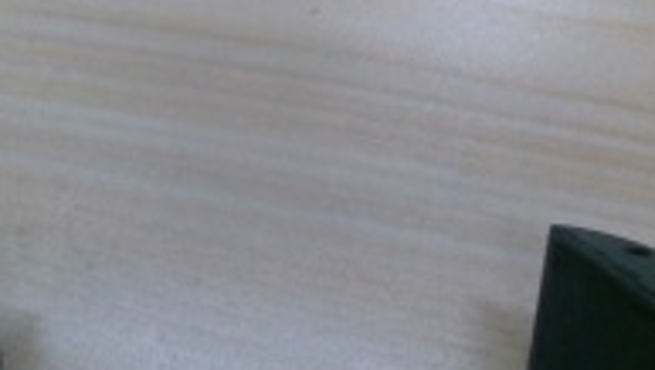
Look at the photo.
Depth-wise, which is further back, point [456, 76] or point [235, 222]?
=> point [456, 76]
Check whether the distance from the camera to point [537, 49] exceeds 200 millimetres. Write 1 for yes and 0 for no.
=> 0
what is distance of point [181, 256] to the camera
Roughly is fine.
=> about 112 millimetres
